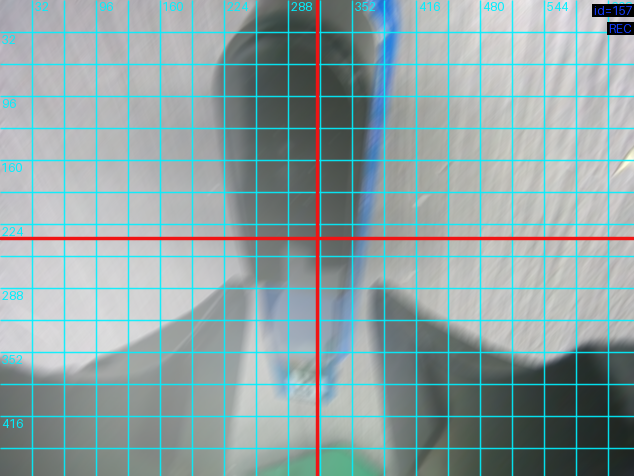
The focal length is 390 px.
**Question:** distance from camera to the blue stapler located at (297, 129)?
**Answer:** 6.6 centimetres

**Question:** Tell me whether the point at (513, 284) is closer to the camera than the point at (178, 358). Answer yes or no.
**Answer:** No

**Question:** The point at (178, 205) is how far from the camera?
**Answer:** 15.6 centimetres

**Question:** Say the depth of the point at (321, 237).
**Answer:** 8.2 centimetres

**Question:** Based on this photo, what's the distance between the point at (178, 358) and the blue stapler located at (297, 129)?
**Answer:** 4.9 centimetres

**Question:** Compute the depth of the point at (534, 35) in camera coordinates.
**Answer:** 10.8 centimetres

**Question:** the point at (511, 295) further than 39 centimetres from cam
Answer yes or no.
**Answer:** No

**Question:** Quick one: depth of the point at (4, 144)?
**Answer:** 15.1 centimetres

